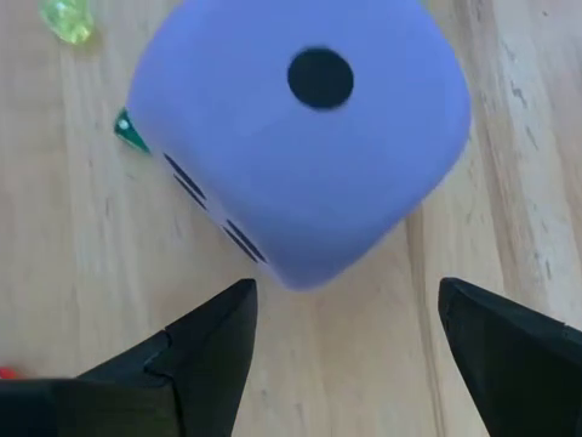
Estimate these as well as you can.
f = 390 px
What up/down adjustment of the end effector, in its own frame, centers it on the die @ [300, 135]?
The die @ [300, 135] is 0.043 metres up.
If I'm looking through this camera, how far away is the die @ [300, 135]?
0.090 metres or so.
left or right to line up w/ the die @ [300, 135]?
I'd say left.
